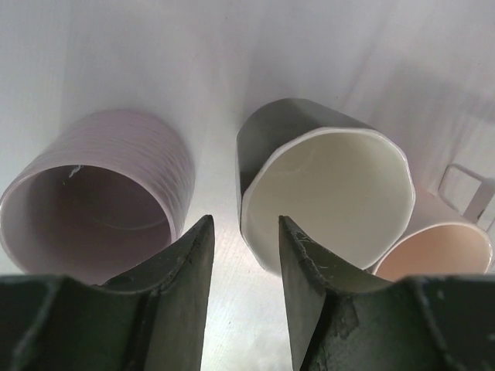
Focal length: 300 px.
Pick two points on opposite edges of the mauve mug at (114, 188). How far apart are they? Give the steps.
Physical size ≈ 12.5 cm
Edge pixels: (11, 257), (183, 143)
Apparent size = √((183 - 11)² + (257 - 143)²) = 206 px
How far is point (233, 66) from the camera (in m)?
0.211
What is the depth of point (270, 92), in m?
0.221
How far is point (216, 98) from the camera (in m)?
0.219
